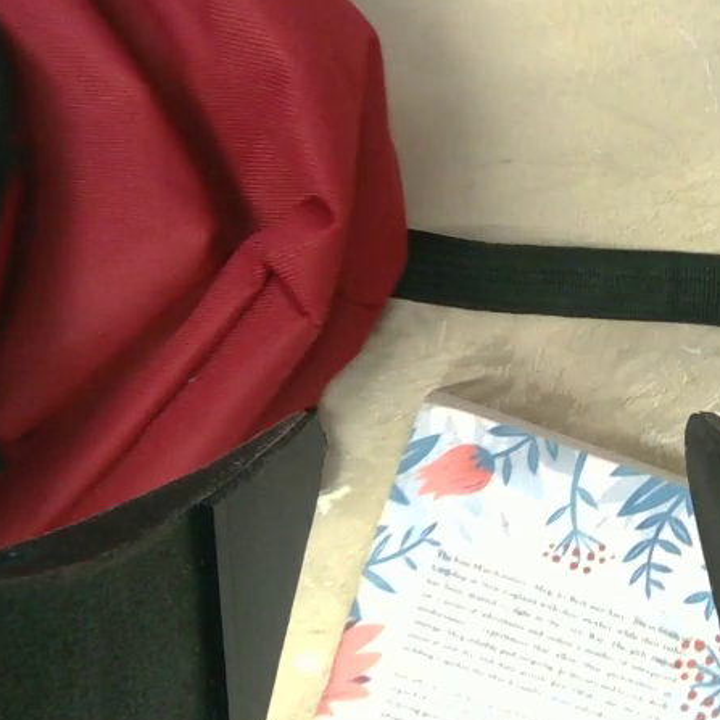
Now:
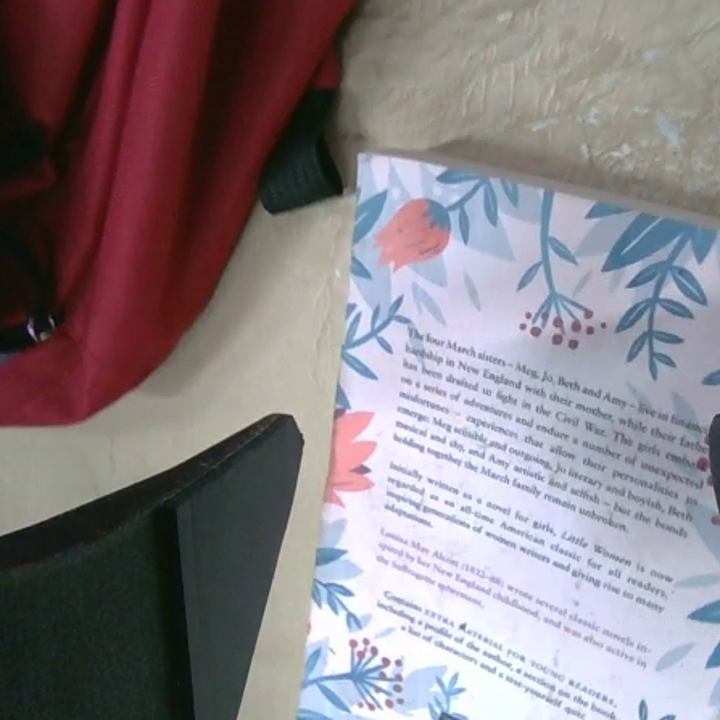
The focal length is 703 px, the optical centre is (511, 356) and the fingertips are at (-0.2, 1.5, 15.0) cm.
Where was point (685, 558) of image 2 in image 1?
out of view
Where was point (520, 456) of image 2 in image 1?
[526, 661]
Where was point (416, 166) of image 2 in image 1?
[471, 419]
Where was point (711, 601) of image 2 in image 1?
out of view
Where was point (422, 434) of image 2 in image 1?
[434, 644]
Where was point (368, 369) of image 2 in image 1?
[387, 584]
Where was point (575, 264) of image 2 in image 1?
[597, 509]
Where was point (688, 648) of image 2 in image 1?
out of view
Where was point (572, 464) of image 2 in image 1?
[573, 667]
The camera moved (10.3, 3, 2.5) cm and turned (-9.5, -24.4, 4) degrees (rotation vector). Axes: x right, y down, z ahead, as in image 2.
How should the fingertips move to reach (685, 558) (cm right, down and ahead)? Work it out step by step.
Same point in image 1: out of view, so can't triangulate
Depth by eye ≈ 17.3 cm
Right of the camera = (x - centre x) · depth / focal length = (685 - 511) · 17.3 / 703 = 4.3 cm
Down from the camera = (y - centre y) · depth / focal length = (558 - 356) · 17.3 / 703 = 5.0 cm
From the fingertips = (right, down, depth) - fingertips = (4.3, 5.0, 17.3) - (-0.2, 1.5, 15.0) = (4.5, 3.5, 2.3) cm
If I closed now, would that point be between the fingertips? no
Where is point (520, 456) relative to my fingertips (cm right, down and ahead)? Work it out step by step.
Same point in image 1: (526, 661)
Lens distortion: small
Without the rotation = (526, 661) rotated by (9.5, 24.4, -4) degrees = (857, 542)
Parallax in x = 857 - 520 = 337 px
Pixels from centre = 857 - 511 = 346 px
Depth = (focal length · move right - pixels from centre · move ahead) / parallax = (703 · 10.3 - 346 · 2.5) / 337 = (7240.9 - 865) / 337 = 6375.9 / 337 = 18.9 cm
Right of the camera = (x - centre x) · depth / focal length = (520 - 511) · 18.9 / 703 = 0.2 cm
Down from the camera = (y - centre y) · depth / focal length = (456 - 356) · 18.9 / 703 = 2.7 cm
From the fingertips = (right, down, depth) - fingertips = (0.2, 2.7, 18.9) - (-0.2, 1.5, 15.0) = (0.4, 1.2, 3.9) cm
If I closed now, would that point be between the fingertips? no
